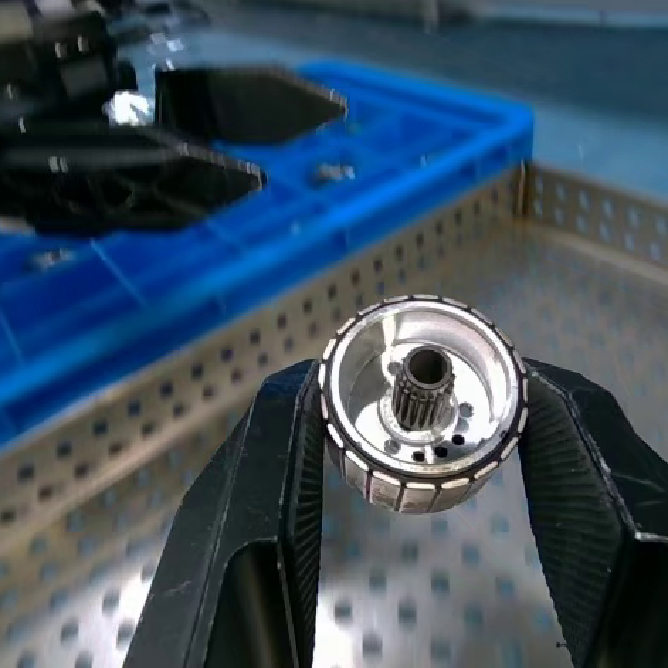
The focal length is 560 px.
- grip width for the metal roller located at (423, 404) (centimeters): 3.1
